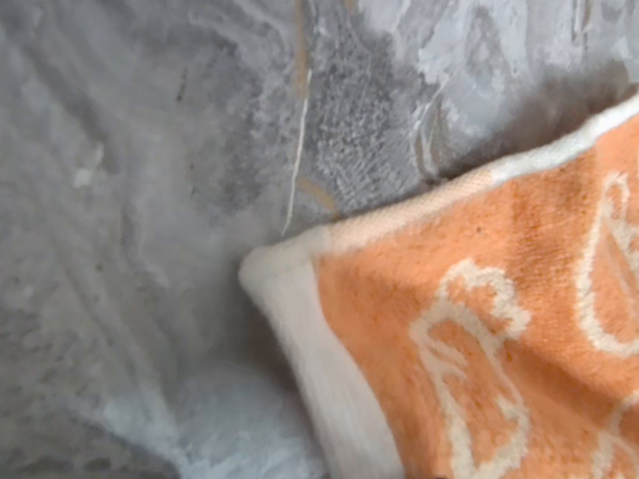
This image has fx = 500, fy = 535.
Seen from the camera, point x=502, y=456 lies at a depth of 12.5 centimetres.
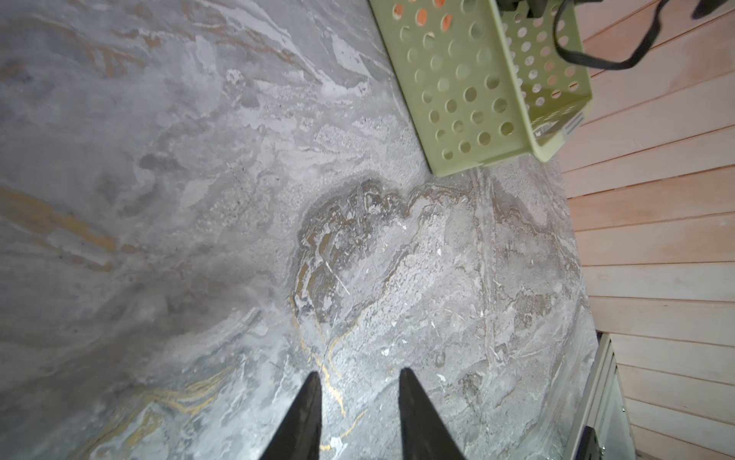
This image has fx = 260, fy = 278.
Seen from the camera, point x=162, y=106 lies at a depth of 12.0 centimetres.
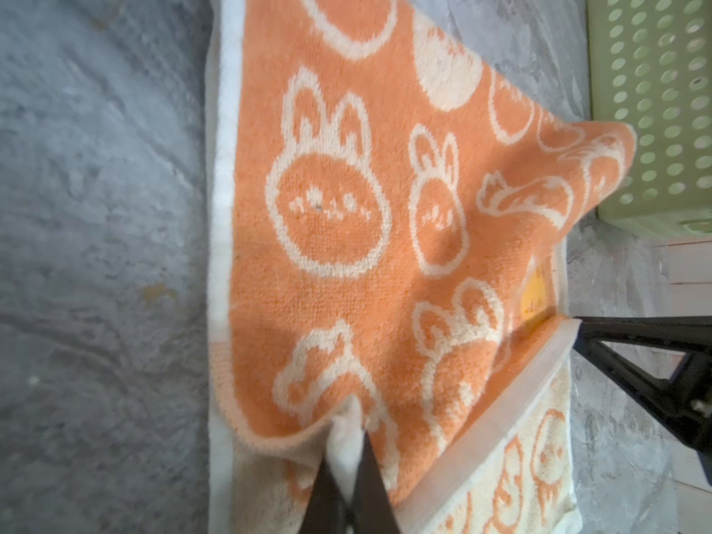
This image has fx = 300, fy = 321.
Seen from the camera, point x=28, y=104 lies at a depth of 6.7 centimetres.
